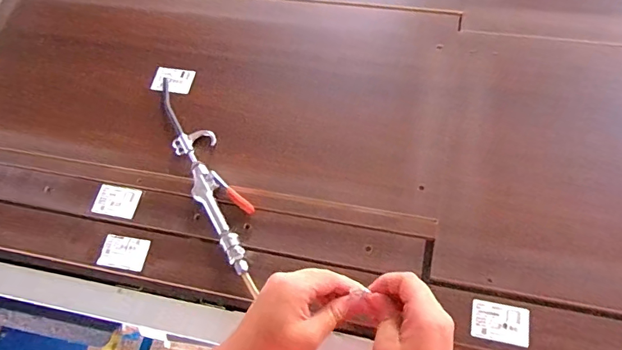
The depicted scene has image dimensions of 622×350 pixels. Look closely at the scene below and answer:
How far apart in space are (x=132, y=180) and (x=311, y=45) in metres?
0.33

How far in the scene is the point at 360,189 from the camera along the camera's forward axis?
60.2cm

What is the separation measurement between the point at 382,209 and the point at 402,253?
0.06m

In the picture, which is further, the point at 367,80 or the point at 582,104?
the point at 367,80

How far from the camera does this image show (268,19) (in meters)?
0.70

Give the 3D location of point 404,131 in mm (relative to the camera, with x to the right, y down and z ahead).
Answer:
(127, -59, 611)

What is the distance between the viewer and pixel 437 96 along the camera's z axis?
60.6cm

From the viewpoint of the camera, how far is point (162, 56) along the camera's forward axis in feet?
2.41

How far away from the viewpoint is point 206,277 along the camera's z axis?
558 mm

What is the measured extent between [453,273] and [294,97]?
0.35 meters

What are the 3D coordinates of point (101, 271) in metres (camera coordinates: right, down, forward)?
(-0.268, 0.123, 0.578)

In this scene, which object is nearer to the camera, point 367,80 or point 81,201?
point 81,201

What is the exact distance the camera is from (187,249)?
0.57m

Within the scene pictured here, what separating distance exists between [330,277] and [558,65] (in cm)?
45.6

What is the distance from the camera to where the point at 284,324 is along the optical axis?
392 mm

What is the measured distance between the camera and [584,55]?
63.0 centimetres

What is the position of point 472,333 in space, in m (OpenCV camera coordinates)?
(0.179, 0.176, 0.501)

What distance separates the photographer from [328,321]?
1.332ft

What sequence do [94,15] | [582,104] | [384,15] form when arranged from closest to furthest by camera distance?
[582,104] → [384,15] → [94,15]

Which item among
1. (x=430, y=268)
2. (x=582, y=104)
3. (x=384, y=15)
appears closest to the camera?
(x=430, y=268)

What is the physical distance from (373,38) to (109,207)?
450mm

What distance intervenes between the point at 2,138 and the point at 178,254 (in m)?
0.37
